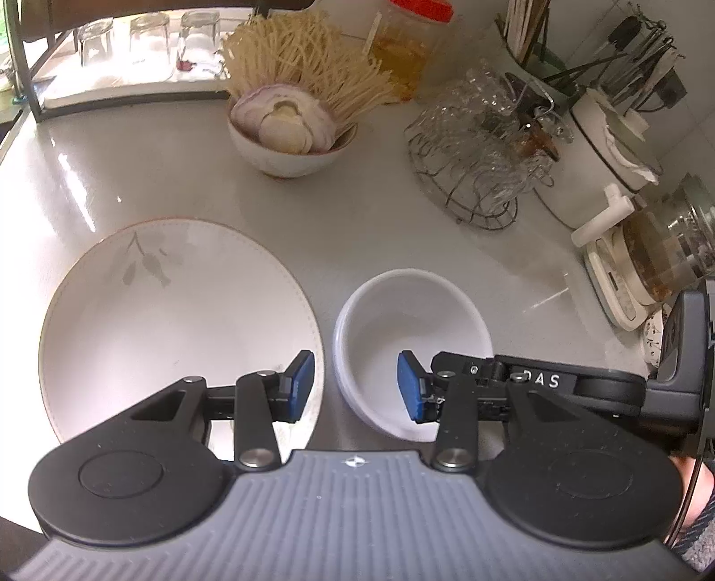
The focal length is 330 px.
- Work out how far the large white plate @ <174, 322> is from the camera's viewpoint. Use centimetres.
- 21.3 centimetres
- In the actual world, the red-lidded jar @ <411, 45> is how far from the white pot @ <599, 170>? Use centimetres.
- 30.4 centimetres
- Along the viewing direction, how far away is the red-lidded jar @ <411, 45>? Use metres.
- 0.354 metres
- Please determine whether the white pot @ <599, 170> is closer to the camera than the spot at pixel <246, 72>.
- no
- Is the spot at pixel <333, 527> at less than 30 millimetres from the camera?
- no
